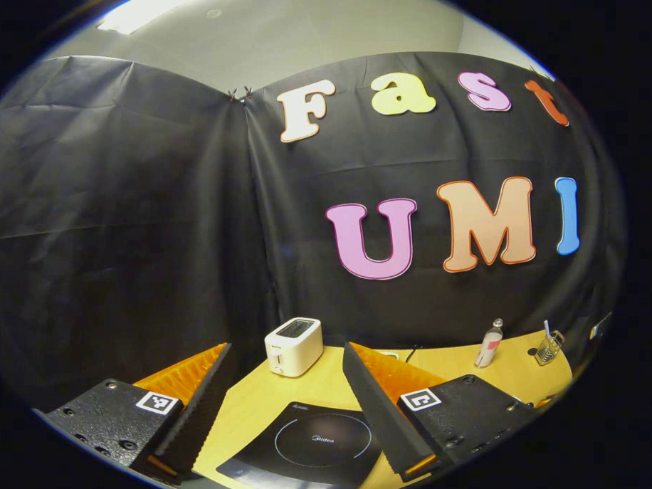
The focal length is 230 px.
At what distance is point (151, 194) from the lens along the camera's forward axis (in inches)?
17.82

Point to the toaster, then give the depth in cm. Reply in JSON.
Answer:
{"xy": [295, 346], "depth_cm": 58.3}

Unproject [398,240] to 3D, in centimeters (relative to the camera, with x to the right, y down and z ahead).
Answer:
(23.3, -1.3, 70.7)

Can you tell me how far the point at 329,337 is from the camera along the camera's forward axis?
2.695 feet

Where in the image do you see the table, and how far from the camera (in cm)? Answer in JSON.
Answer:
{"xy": [258, 406], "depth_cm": 43.7}

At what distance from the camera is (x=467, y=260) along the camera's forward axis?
0.615 m

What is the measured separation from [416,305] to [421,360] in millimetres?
218

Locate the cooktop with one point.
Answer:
(314, 444)

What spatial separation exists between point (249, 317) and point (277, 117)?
0.932 metres

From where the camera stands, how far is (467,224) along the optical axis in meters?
0.606

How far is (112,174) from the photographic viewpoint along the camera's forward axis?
13.36 inches

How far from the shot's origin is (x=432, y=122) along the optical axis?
2.024 feet

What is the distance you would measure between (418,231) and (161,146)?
0.830 meters

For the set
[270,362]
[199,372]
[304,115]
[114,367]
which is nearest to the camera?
[199,372]

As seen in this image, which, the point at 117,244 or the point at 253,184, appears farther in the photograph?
the point at 253,184

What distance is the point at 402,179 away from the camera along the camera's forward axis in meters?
0.684

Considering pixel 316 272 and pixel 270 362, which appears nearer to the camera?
pixel 270 362

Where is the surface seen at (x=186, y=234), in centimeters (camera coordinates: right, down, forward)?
(-39.2, -3.4, 55.8)

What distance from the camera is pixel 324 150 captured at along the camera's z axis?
76.5 cm

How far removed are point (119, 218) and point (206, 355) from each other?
20.02 inches
